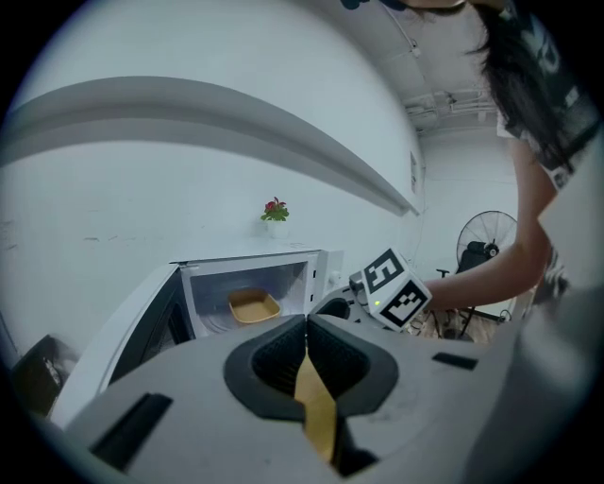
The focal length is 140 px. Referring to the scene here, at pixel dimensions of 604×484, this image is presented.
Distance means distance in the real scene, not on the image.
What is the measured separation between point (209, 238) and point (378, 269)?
569 millimetres

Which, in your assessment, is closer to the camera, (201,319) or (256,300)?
(201,319)

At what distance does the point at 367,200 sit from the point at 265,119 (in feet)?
3.258

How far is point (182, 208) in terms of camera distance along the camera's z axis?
422 millimetres

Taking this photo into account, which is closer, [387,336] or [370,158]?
[387,336]

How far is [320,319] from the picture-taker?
0.099m

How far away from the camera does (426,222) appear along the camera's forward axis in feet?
6.655

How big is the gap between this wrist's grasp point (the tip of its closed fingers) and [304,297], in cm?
32.6

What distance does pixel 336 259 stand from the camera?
426 millimetres

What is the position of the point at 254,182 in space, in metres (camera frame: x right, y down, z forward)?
(-0.213, -0.256, 0.571)

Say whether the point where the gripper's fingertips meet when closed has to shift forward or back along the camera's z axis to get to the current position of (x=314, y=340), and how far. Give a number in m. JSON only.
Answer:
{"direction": "back", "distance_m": 0.019}

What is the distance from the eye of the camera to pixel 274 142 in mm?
589

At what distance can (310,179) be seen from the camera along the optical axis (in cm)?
74.5

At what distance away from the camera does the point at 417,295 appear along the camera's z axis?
13.4 centimetres

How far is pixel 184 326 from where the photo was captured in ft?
0.572

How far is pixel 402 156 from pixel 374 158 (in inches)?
33.26

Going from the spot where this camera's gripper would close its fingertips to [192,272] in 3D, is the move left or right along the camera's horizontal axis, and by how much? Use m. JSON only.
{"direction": "left", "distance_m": 0.205}

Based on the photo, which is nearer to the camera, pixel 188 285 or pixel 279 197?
pixel 188 285

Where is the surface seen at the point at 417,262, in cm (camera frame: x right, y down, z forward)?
(199.7, 35.6, 209.9)

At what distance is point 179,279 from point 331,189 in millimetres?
869

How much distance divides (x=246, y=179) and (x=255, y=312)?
0.511 metres

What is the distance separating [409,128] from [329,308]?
276.9cm

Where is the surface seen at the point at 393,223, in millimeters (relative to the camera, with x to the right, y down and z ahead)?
(1114, -231, 1600)

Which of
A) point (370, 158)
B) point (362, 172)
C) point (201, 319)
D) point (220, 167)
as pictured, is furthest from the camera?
point (362, 172)

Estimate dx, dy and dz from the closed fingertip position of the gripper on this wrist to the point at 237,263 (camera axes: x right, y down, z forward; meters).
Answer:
(-0.139, -0.012, 0.154)

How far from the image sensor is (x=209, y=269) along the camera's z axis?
0.758ft

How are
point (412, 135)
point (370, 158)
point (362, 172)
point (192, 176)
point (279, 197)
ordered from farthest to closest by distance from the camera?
point (412, 135) > point (362, 172) > point (370, 158) > point (279, 197) > point (192, 176)
